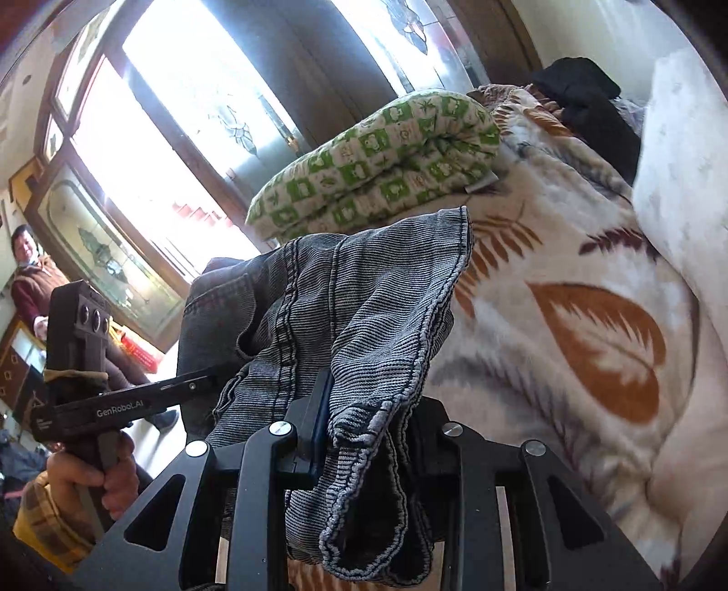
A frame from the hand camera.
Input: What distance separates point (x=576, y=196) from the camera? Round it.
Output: Approx. 0.27 metres
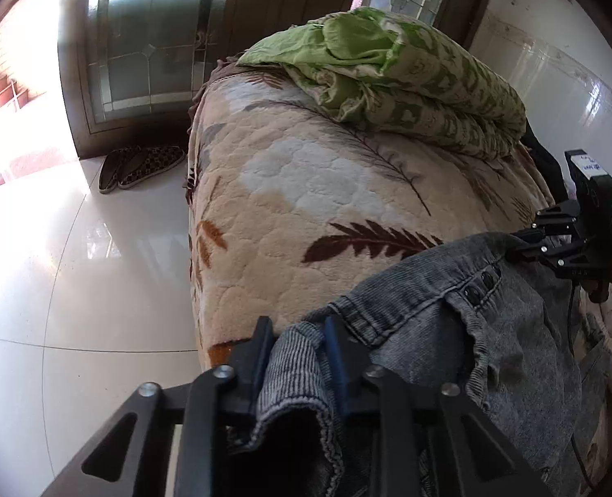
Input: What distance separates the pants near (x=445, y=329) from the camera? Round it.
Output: Approx. 0.11 metres
